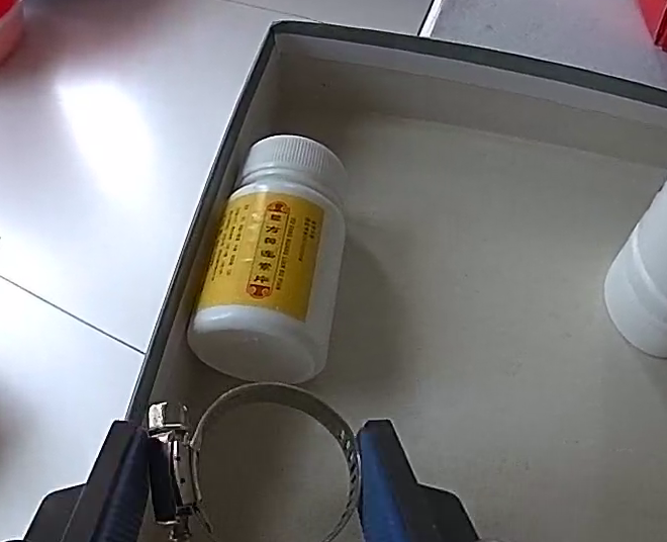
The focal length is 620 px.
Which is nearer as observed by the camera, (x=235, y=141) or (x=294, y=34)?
(x=235, y=141)

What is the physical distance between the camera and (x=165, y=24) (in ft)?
3.68

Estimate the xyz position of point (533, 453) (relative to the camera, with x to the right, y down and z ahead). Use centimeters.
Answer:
(5.5, 4.8, 15.7)

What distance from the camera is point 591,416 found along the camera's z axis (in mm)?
163

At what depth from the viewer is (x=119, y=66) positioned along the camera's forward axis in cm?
105.1

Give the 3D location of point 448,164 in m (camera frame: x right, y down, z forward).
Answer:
(0.040, -0.037, 0.211)

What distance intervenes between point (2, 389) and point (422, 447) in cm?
71.8

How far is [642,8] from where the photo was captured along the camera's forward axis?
289mm

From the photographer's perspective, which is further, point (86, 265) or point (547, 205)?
point (86, 265)

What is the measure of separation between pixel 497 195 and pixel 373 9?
3.519 feet

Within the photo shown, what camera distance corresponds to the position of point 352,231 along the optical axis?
0.19 meters

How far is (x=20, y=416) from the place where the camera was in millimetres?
693

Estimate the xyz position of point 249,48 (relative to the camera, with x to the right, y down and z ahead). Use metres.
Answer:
(-0.147, -0.410, 1.084)

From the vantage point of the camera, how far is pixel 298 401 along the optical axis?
0.16 m

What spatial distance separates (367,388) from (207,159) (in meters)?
0.82

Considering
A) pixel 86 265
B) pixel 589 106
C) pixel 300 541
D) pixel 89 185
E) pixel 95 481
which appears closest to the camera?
pixel 95 481

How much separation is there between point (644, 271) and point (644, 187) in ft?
0.26

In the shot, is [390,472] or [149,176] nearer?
[390,472]

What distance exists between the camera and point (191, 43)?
1088mm

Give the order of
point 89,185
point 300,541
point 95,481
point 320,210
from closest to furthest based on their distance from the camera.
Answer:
point 95,481, point 300,541, point 320,210, point 89,185

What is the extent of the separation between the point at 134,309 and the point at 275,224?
681 mm

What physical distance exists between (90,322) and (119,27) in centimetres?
66.4

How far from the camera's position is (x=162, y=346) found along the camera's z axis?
5.51 inches
